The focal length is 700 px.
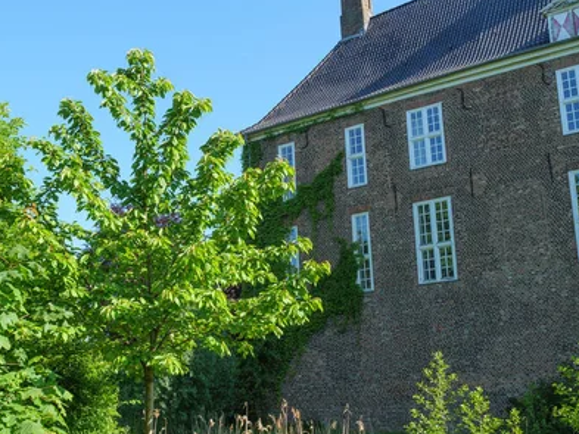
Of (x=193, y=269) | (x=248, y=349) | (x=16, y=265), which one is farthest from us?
(x=248, y=349)

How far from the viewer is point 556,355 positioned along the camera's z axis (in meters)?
17.4

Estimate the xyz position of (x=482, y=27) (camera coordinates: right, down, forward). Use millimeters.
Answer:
(5894, -5796, 21615)

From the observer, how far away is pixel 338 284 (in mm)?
21172

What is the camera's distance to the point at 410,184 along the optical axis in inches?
813

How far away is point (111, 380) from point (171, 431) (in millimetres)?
7840

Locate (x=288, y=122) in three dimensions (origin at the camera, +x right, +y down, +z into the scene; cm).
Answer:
(-5, -313, 2337)

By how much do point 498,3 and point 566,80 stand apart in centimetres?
463

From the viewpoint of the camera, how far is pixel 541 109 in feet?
61.9

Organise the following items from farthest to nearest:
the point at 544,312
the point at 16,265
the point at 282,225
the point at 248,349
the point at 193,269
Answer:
1. the point at 282,225
2. the point at 544,312
3. the point at 248,349
4. the point at 193,269
5. the point at 16,265

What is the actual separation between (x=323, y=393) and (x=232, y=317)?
45.3 feet

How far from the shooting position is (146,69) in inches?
343

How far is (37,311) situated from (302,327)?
606 inches

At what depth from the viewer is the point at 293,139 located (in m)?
23.4

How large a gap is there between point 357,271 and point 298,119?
5574mm

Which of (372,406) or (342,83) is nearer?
(372,406)

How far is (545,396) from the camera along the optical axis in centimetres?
1708

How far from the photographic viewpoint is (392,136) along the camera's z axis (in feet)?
70.0

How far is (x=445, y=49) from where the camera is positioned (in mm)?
21832

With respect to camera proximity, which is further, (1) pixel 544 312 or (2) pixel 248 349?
(1) pixel 544 312

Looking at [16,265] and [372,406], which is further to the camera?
[372,406]

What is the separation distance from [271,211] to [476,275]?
6.99 meters

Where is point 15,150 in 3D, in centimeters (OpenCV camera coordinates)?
(-364, -88, 927)
